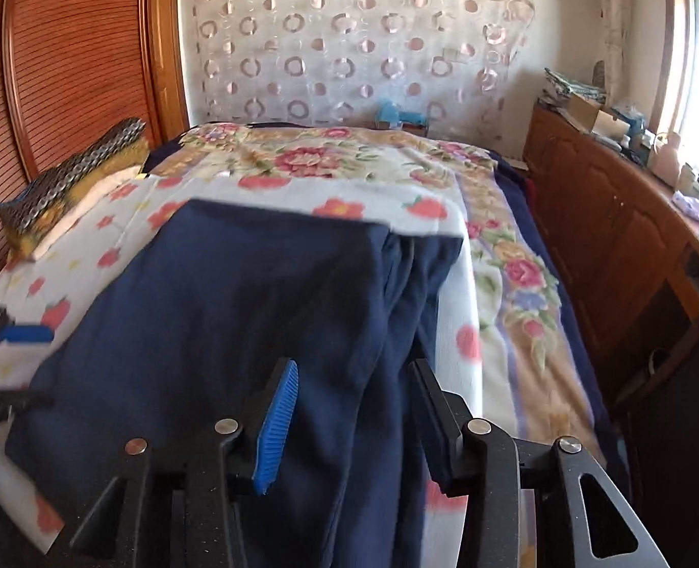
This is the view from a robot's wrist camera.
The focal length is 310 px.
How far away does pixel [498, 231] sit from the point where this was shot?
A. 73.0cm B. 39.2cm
A
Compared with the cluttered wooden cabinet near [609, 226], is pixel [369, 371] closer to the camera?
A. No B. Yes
B
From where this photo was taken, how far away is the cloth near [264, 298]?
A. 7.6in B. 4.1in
A
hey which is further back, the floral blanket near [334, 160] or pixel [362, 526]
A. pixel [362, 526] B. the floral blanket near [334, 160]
B
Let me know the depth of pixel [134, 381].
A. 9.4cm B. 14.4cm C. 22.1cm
B
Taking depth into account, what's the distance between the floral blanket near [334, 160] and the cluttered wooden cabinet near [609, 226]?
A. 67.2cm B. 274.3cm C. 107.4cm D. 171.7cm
C
